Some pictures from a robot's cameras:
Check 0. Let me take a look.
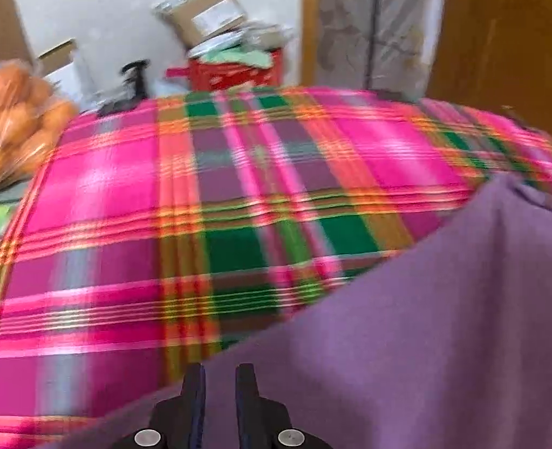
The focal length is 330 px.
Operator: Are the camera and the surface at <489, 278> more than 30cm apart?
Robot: No
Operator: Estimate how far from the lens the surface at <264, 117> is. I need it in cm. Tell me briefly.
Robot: About 32.4cm.
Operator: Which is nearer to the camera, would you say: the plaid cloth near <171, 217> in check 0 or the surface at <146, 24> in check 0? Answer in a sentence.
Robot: That would be the plaid cloth near <171, 217> in check 0.
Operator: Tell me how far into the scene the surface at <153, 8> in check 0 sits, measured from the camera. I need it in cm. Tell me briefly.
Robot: Depth: 90.3cm.
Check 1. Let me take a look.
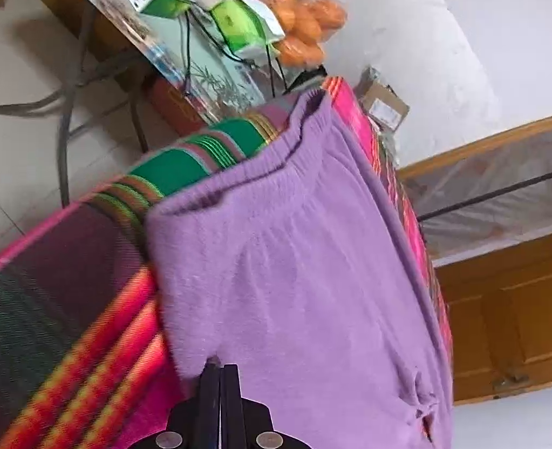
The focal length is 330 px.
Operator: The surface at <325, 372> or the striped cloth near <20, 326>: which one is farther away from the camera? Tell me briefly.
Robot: Probably the surface at <325, 372>.
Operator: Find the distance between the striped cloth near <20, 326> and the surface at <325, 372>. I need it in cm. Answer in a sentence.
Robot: My estimate is 16.1cm.
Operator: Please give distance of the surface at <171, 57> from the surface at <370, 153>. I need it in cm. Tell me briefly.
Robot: About 33.7cm.
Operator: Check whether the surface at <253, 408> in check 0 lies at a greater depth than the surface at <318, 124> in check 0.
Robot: No
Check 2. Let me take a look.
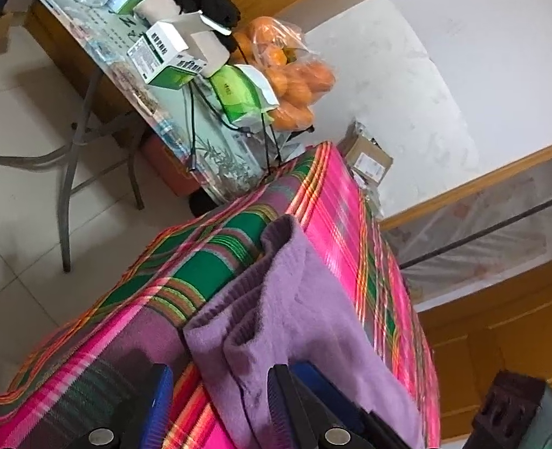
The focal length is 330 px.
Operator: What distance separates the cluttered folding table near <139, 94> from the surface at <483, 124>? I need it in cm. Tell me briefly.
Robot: ~150.3cm
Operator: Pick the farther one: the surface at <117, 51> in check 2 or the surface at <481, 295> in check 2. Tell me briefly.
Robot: the surface at <481, 295> in check 2
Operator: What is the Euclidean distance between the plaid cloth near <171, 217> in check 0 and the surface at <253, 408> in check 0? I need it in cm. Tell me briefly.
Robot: roughly 16.2cm
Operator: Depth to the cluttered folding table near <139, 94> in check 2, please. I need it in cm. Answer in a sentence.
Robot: The depth is 42.1cm.
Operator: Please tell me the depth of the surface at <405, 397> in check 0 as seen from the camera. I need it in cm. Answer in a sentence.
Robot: Its depth is about 13.3cm.
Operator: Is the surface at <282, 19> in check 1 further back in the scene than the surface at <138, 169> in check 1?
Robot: Yes
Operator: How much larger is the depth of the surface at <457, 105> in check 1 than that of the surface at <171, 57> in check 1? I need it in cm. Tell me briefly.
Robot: 89.9cm behind.
